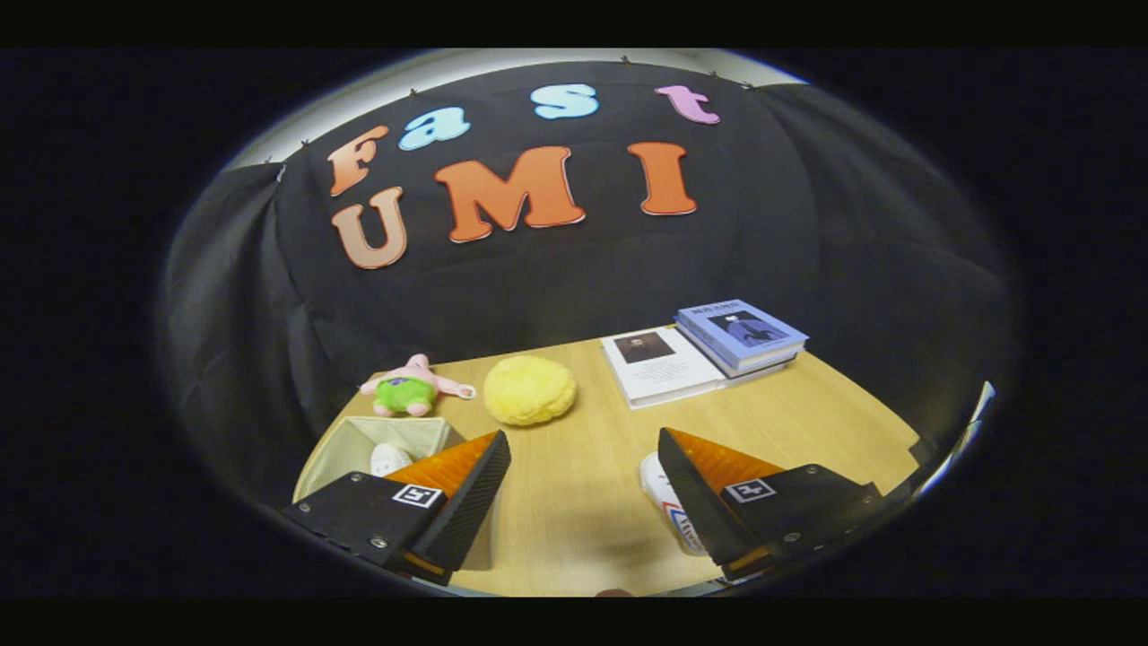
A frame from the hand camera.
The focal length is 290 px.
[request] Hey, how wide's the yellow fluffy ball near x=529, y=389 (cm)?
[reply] about 15.8 cm
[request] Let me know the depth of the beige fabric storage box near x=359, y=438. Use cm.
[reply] about 30.3 cm
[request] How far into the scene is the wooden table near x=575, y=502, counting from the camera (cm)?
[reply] about 32.3 cm
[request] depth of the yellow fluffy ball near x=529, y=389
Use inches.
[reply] about 17.8 in
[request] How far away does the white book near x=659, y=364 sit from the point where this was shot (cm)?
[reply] about 58.2 cm
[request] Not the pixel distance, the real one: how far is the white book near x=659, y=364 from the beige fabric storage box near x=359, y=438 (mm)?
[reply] about 560 mm
